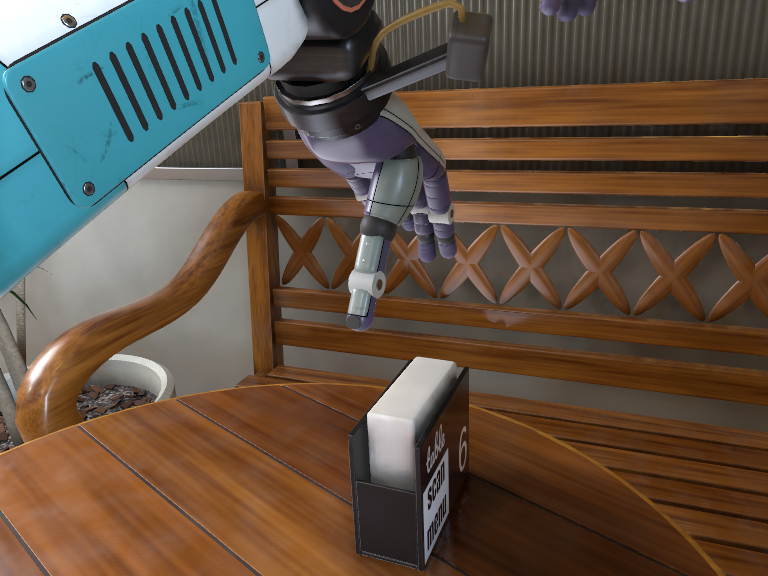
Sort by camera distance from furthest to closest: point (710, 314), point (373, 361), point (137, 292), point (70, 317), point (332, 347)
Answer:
point (70, 317) → point (137, 292) → point (373, 361) → point (332, 347) → point (710, 314)

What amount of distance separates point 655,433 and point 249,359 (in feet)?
3.26

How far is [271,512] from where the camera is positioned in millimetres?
501

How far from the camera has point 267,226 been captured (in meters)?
1.37

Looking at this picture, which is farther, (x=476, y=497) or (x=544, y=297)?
(x=544, y=297)

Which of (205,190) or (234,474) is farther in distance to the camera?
(205,190)

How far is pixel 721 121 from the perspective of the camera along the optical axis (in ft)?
3.37

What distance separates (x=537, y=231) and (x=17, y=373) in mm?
1067

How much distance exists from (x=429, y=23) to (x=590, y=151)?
40.6 cm

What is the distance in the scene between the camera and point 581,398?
1.34 metres

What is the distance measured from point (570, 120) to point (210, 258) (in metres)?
0.71

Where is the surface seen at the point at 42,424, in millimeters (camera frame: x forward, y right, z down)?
(868, -477, 191)

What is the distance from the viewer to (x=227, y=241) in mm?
1231

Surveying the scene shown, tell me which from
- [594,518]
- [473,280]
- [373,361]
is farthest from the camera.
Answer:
[373,361]

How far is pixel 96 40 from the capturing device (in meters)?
0.18

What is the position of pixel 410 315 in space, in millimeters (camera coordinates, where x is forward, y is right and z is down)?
(1304, 56, 58)

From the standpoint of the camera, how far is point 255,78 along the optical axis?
0.24m

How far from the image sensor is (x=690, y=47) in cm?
107.0

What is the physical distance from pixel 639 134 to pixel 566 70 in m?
0.18

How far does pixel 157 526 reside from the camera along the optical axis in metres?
0.49

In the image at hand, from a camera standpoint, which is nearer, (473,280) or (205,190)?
(473,280)

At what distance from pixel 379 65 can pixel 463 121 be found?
88.9 centimetres

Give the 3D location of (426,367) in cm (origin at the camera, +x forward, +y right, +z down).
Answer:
(49.4, 3.4, 6.3)
